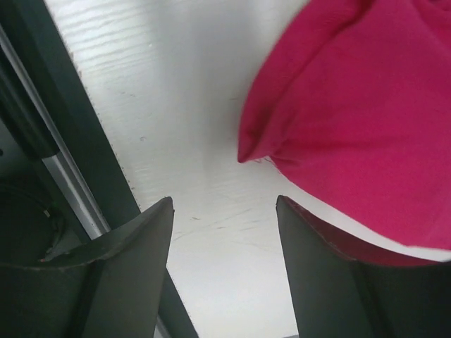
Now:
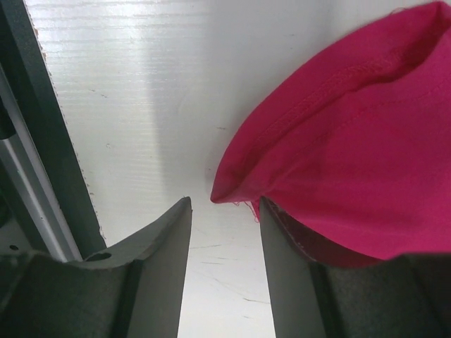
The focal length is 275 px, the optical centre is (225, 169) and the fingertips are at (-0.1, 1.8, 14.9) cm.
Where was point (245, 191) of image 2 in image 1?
[263, 145]
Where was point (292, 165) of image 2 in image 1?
[297, 112]
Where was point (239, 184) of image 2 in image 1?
[258, 142]
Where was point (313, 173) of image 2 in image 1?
[314, 117]
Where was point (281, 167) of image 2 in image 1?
[288, 116]
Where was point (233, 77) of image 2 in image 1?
[235, 53]
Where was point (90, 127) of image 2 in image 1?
[125, 126]
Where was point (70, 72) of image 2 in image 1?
[102, 82]
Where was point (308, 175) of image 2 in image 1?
[311, 118]
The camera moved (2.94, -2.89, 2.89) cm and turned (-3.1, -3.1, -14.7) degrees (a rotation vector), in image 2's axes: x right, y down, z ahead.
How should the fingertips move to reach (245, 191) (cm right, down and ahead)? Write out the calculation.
Same point in image 1: (263, 145)
Lens distortion: small
Without the rotation = (263, 145) rotated by (3.1, 3.1, 14.7) degrees = (285, 142)
Disparity in y = 142 - 191 = -49 px
Pixels from centre = 142 - 169 = -27 px
Depth = (focal length * move down - pixels from centre * move ahead) / disparity = (275 * (-2.89) - (-27) * 2.89) / (-49) = (-794.75 - (-78.03)) / (-49) = -716.72 / (-49) = 14.6 cm
Right of the camera = (x - centre x) * depth / focal length = (245 - 225) * 14.6 / 275 = 1.1 cm
Down from the camera = (y - centre y) * depth / focal length = (191 - 169) * 14.6 / 275 = 1.2 cm
From the fingertips = (right, down, depth) - fingertips = (1.1, 1.2, 14.6) - (-0.1, 1.8, 14.9) = (1.2, -0.6, -0.3) cm
Between the fingers? yes
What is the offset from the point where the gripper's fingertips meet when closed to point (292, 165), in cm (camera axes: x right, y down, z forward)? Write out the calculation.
Same point in image 1: (297, 112)
Lens distortion: small
Without the rotation = (297, 112) rotated by (3.1, 3.1, 14.7) degrees = (328, 118)
Disparity in y = 118 - 165 = -47 px
Pixels from centre = 118 - 169 = -51 px
Depth = (focal length * move down - pixels from centre * move ahead) / disparity = (275 * (-2.89) - (-51) * 2.89) / (-47) = (-794.75 - (-147.39)) / (-47) = -647.36 / (-47) = 13.8 cm
Right of the camera = (x - centre x) * depth / focal length = (292 - 225) * 13.8 / 275 = 3.4 cm
Down from the camera = (y - centre y) * depth / focal length = (165 - 169) * 13.8 / 275 = -0.2 cm
From the fingertips = (right, down, depth) - fingertips = (3.4, -0.2, 13.8) - (-0.1, 1.8, 14.9) = (3.5, -2.0, -1.1) cm
Between the fingers? no
